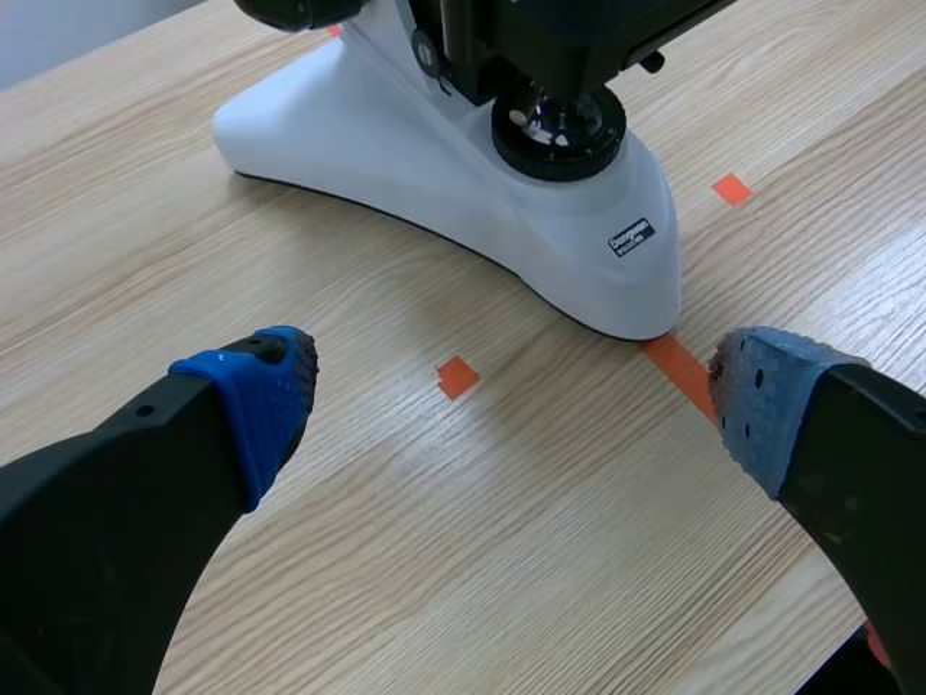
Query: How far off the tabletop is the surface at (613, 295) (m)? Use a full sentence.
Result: Measured up from the tabletop, the surface at (613, 295) is at 0.041 m.
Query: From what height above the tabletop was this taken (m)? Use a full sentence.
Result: The lens's height over the tabletop is 0.279 m.
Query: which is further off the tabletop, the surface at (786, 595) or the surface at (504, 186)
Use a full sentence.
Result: Of the surface at (786, 595) and the surface at (504, 186), the surface at (504, 186) is higher.
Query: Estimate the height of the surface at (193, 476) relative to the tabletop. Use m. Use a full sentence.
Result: The surface at (193, 476) is 0.194 m above the tabletop.
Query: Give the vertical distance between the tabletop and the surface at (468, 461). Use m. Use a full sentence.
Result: The surface at (468, 461) is 0.000 m above the tabletop.
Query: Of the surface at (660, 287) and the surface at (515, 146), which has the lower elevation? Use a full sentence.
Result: Of the surface at (660, 287) and the surface at (515, 146), the surface at (660, 287) is lower.
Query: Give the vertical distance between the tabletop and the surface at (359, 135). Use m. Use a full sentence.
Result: Measured up from the tabletop, the surface at (359, 135) is at 0.055 m.
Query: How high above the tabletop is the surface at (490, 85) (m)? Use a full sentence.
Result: Relative to the tabletop, the height of the surface at (490, 85) is 0.099 m.
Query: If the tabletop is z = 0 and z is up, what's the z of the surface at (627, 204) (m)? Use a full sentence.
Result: Relative to the tabletop, the height of the surface at (627, 204) is 0.061 m.
